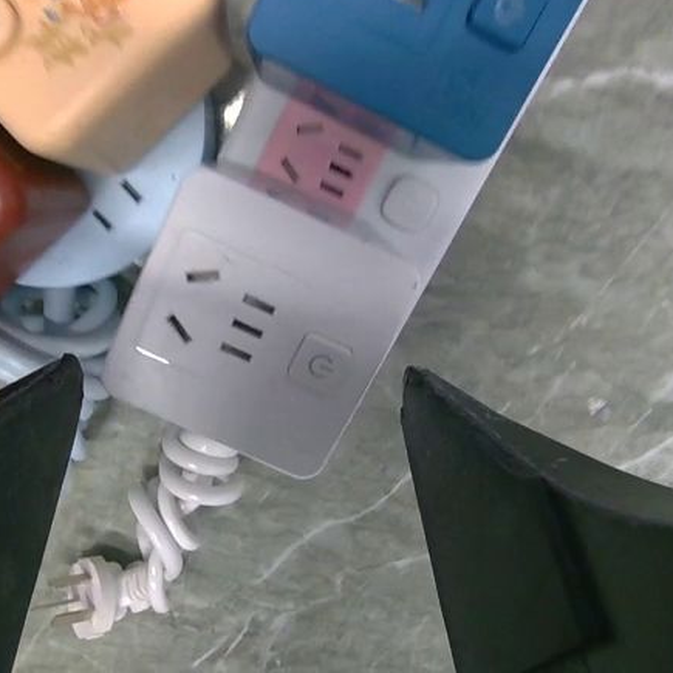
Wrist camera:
**If this photo were flipped top to bottom, would the blue cube plug appear to the right or left of the socket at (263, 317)?**
right

**Coming at the blue cube plug from the side nearest the gripper: is that from the left or right in the image?**
left

